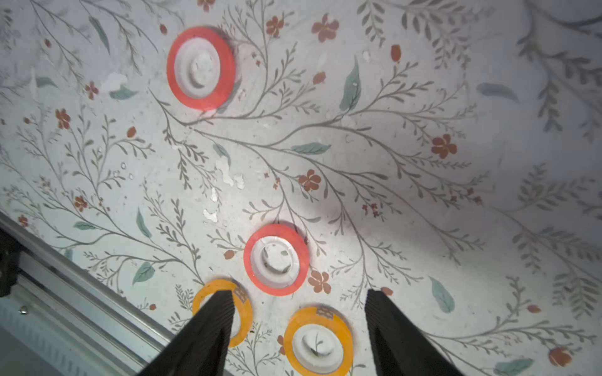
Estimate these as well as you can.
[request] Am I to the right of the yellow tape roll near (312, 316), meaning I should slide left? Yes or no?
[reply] No
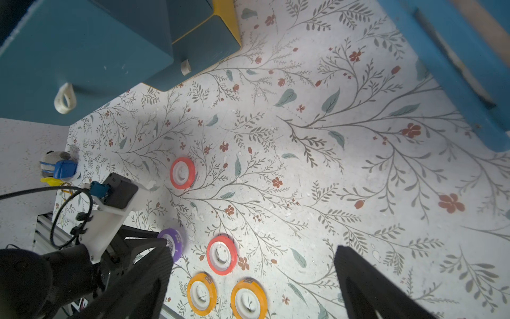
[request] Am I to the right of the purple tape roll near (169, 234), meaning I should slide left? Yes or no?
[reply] Yes
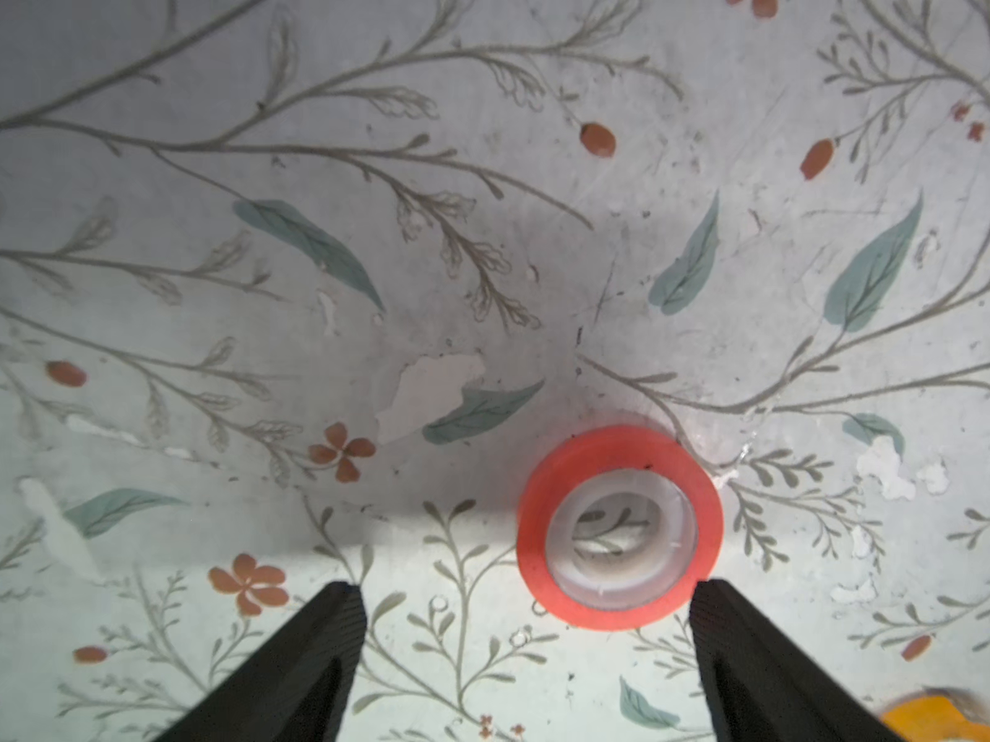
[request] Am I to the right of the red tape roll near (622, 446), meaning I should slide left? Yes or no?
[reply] No
